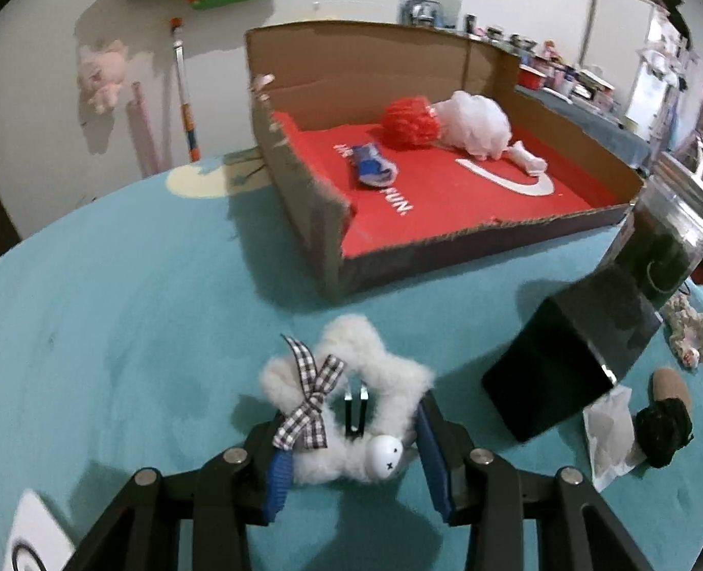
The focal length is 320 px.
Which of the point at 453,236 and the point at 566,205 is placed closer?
the point at 453,236

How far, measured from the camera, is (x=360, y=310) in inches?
6.54

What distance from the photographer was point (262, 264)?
18.8 centimetres

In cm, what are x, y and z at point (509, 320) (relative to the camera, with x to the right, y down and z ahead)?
(9.2, 1.9, 16.7)

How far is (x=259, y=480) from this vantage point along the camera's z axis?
0.066 m

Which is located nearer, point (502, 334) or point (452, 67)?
point (502, 334)

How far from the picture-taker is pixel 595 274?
0.104 m

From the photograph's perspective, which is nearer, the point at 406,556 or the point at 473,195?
the point at 406,556

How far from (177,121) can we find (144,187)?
2.975 feet

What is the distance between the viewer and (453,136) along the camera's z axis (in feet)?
1.010

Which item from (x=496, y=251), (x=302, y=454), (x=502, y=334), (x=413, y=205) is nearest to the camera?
(x=302, y=454)

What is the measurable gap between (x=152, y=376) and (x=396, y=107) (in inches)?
12.86

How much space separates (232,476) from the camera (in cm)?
6.3

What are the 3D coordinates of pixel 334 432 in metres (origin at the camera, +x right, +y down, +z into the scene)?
(-0.006, 0.048, 0.094)

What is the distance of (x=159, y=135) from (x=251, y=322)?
1151mm

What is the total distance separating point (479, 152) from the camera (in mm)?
301

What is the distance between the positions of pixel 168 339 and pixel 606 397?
0.795 ft

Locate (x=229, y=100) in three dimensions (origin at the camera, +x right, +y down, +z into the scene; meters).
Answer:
(-0.443, -0.689, 0.945)

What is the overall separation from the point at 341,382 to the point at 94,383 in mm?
145

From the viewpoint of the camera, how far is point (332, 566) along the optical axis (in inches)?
3.24

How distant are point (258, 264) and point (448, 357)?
4.84 inches

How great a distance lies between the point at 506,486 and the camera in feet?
0.188

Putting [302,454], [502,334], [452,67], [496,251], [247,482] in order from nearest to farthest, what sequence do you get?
[247,482] < [302,454] < [502,334] < [496,251] < [452,67]
